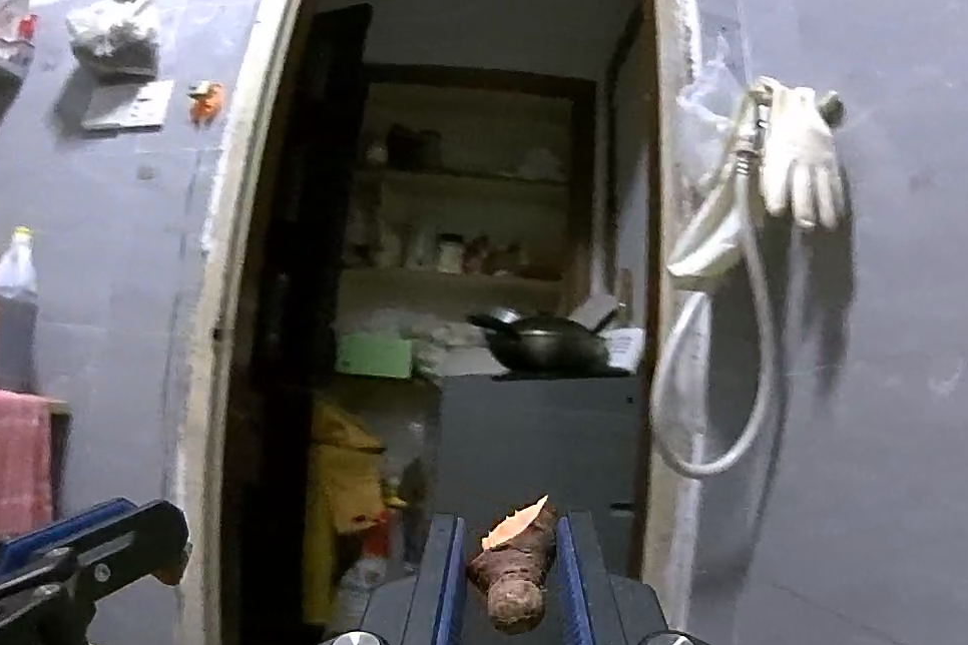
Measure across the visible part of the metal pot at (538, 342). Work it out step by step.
True size: about 29.3 cm
Edge pixels: (487, 337), (606, 351)
Size in pixels = sqrt((606 - 487)^2 + (351 - 337)^2) = 120 px
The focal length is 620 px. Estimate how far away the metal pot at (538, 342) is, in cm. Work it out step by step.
Depth = focal length * true size / size in pixels = 620 * 29.3 / 120 = 151.4 cm
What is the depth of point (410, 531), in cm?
177.1
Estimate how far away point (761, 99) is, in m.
0.73
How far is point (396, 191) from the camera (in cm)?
218.1
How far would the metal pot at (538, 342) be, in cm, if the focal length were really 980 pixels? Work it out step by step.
Depth = focal length * true size / size in pixels = 980 * 29.3 / 120 = 239.3 cm
